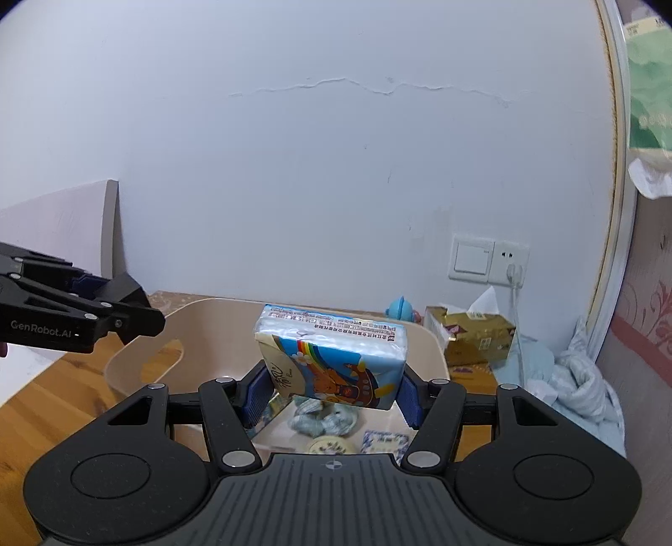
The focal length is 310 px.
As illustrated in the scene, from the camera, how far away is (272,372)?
0.13 meters

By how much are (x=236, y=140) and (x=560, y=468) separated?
67.3 cm

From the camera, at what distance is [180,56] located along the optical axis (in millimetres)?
496

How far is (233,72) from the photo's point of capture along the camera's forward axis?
0.51m

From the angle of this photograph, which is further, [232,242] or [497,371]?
[232,242]

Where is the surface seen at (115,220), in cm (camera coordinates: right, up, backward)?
(-57.3, 20.1, -66.7)

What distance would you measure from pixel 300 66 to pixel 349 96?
0.392ft

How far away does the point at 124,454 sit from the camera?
0.05 metres

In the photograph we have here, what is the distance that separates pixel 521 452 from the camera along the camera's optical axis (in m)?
0.05

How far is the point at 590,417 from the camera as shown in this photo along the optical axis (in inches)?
15.12

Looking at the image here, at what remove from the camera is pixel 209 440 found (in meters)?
0.06

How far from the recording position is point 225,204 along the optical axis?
617 millimetres

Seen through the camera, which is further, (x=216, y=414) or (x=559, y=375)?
(x=559, y=375)

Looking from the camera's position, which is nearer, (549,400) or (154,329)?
(154,329)

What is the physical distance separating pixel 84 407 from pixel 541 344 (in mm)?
852

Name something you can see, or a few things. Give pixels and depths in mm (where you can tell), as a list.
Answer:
- bin (135, 357): 273 mm
- round tin (330, 445): 292 mm
- small patterned packet (384, 441): 296 mm
- wooden table (38, 416)
- green scrunchie (324, 418): 324 mm
- blue tissue pack (336, 357): 115 mm

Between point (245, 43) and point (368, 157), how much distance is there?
37.0 centimetres

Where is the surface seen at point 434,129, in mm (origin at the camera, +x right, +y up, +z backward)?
(191, 311, -507)
